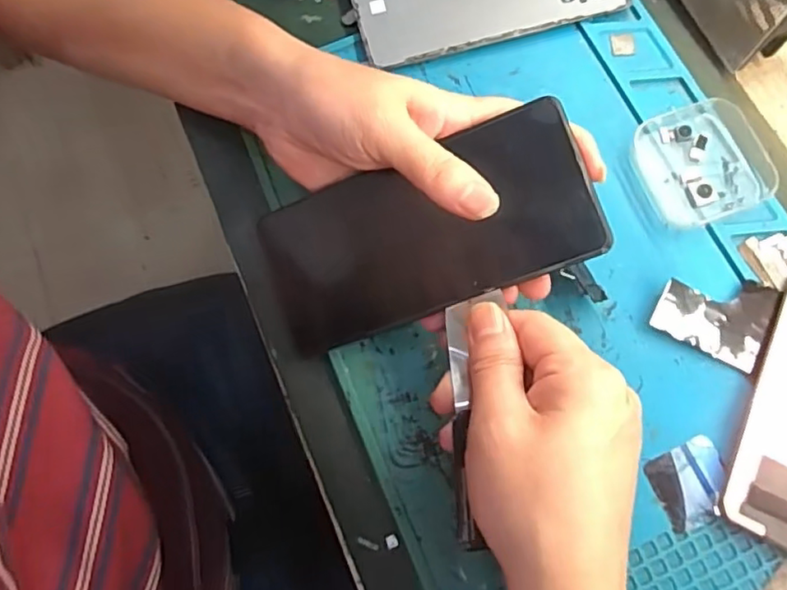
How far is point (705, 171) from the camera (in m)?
0.318
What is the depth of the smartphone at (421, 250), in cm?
29.0
